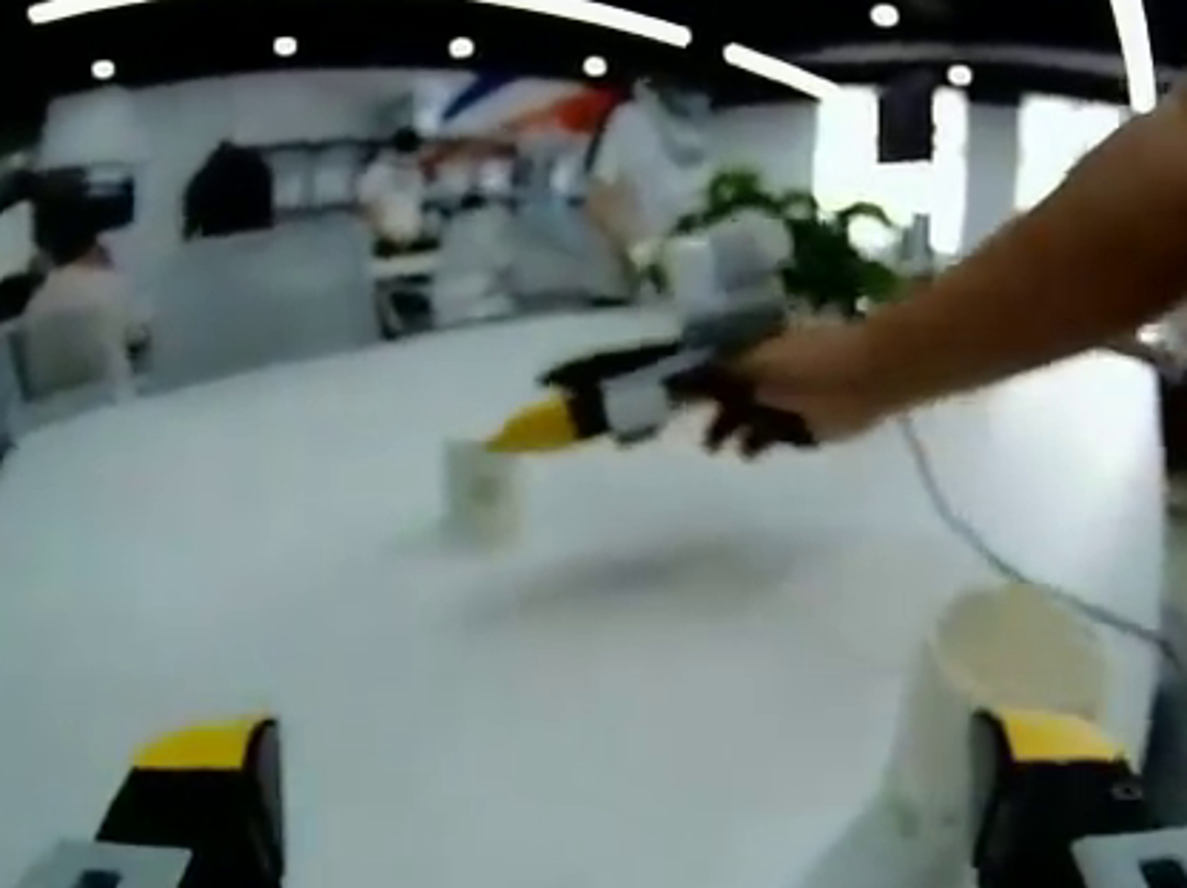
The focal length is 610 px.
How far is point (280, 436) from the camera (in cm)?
63.5
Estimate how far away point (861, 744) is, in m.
0.26
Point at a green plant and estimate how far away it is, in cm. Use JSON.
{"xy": [829, 274], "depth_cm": 74.3}
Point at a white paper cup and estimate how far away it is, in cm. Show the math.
Position in the image: (482, 510)
Opposite edges: (445, 493), (519, 493)
Size in pixels = 519 - 445 = 74 px
True size: about 5.3 cm
Depth = focal length * true size / size in pixels = 610 * 5.3 / 74 = 43.7 cm
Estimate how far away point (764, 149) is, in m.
5.66
